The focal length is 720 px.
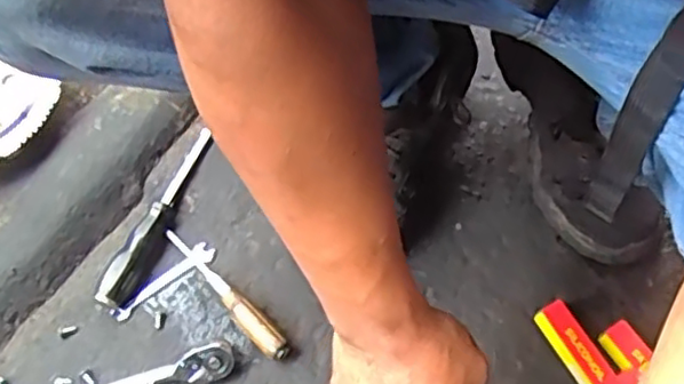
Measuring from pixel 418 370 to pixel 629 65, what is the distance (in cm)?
21.3

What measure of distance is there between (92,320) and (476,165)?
41.8cm

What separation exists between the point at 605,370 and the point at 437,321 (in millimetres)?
291

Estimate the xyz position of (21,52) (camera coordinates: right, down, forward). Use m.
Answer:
(-0.160, -0.070, 0.361)

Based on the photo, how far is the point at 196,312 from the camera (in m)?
0.69

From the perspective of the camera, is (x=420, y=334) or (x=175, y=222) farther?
(x=175, y=222)

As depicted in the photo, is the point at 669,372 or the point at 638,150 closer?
the point at 669,372

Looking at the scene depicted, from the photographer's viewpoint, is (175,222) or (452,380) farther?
(175,222)

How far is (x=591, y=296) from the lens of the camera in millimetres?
691

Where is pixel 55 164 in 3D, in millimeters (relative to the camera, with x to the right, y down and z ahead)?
(-285, -28, 720)

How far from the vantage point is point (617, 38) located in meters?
0.40

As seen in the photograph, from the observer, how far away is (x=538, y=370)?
0.67 m

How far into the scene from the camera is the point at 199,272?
0.71 metres

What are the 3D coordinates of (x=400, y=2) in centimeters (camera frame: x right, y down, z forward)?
(3.5, -11.4, 43.5)

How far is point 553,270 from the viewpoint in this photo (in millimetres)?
718

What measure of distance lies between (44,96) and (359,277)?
0.47m

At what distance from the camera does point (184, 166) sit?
2.447 ft

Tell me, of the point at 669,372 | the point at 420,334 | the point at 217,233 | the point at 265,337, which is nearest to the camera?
the point at 669,372

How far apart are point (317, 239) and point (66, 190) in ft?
1.38

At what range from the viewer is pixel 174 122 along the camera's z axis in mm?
761

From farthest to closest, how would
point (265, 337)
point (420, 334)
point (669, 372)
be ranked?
1. point (265, 337)
2. point (420, 334)
3. point (669, 372)

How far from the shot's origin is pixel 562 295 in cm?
69.4
